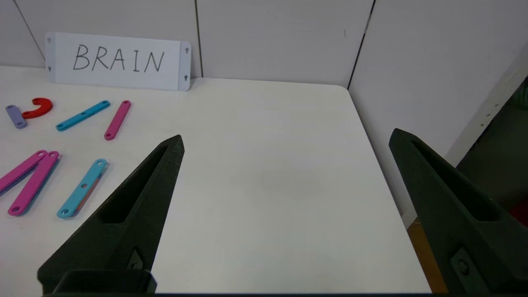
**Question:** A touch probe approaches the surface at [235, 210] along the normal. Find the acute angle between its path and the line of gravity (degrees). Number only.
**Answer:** 0

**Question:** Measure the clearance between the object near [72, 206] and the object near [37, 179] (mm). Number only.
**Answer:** 52

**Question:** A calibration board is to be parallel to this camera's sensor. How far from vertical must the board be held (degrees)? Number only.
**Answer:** 43

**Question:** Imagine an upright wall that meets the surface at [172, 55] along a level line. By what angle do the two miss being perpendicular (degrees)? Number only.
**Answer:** 51

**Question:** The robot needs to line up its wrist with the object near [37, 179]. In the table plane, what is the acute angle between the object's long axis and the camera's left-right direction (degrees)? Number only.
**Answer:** 85

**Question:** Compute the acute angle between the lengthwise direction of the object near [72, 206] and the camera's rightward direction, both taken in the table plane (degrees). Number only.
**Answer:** 86

